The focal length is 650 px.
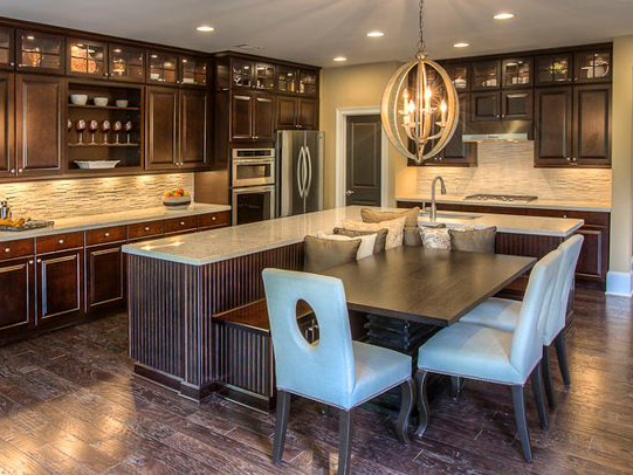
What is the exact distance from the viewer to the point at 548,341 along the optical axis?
11.7 ft

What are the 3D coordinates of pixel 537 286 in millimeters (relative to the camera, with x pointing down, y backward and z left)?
(222, -2993, -1008)

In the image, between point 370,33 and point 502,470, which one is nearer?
point 502,470

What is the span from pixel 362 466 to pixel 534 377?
1046mm

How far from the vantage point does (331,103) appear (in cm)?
820

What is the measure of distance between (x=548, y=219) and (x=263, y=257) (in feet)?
9.41

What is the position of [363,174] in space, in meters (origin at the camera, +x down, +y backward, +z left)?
(-0.79, -8.14, -0.58)

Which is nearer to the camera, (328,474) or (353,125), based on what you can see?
(328,474)

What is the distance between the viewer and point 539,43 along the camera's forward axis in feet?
22.1

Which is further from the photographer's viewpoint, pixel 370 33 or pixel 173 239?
pixel 370 33

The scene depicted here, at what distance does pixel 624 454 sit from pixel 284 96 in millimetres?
5560

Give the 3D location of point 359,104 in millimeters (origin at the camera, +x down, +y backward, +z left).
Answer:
(-1622, -7929, -525)

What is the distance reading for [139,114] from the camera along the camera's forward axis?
6351 millimetres

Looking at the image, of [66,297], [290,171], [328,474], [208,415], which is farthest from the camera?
[290,171]

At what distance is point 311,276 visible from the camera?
2608 millimetres

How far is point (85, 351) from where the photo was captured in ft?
15.3

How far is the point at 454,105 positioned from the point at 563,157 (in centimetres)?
367

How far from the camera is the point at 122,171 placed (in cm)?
620

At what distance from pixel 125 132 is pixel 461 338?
434 centimetres

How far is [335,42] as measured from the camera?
20.9ft

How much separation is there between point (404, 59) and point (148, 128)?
3.10 m

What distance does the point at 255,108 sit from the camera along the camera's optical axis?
7.19 meters

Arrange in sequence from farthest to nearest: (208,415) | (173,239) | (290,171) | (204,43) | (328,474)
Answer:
1. (290,171)
2. (204,43)
3. (173,239)
4. (208,415)
5. (328,474)
